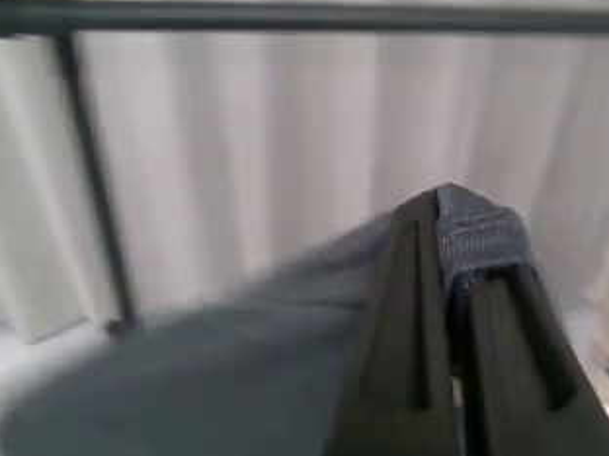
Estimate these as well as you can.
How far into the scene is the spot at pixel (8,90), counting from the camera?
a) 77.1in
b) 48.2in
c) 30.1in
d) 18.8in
b
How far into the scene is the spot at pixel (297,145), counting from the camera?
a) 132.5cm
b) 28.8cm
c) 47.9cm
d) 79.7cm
a
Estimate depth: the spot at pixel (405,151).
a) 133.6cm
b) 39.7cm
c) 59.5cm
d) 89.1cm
a
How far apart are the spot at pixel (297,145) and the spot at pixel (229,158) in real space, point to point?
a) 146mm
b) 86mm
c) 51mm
a
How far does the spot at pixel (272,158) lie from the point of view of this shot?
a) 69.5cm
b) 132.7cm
b
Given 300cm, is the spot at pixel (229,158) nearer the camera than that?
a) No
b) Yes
b
